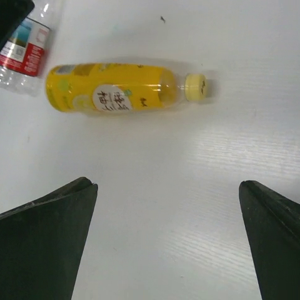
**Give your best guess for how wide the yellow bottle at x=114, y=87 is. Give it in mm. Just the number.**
58

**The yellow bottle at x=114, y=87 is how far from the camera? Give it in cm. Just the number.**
32.2

